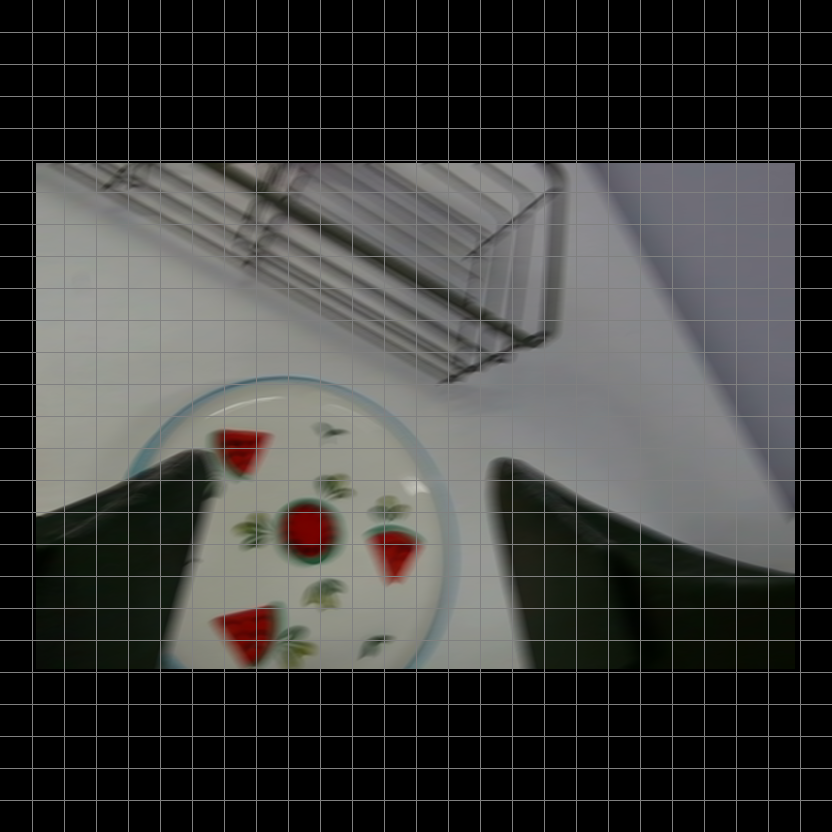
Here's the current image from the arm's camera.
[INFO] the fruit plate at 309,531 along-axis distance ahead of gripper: 2.8 inches
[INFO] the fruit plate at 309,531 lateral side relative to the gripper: left
